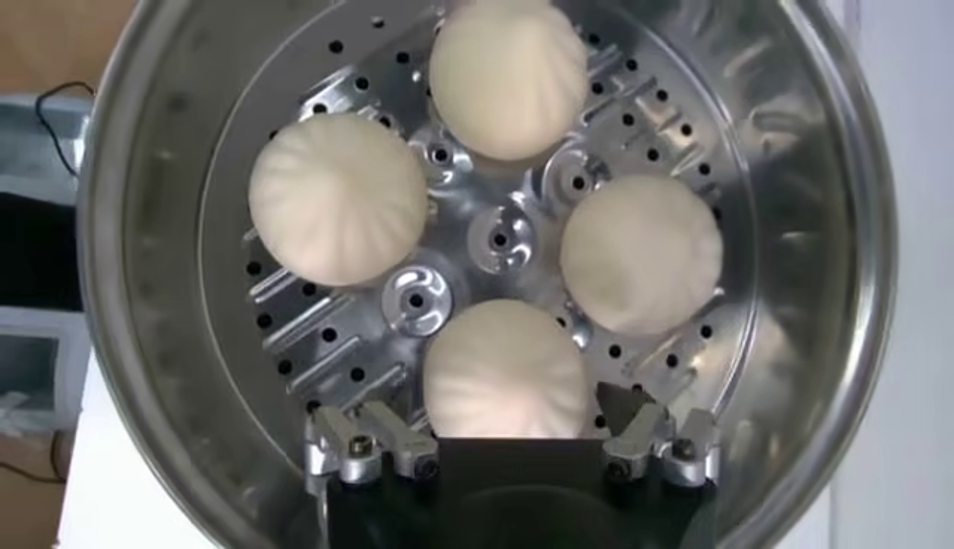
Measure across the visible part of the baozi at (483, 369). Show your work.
Actual span ≈ 7.0 cm
Opposite edges: (424, 369), (585, 369)
Span in the image = 585 - 424 = 161 px
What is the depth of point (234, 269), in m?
0.223
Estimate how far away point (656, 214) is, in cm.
20.8
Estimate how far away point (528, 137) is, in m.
0.223
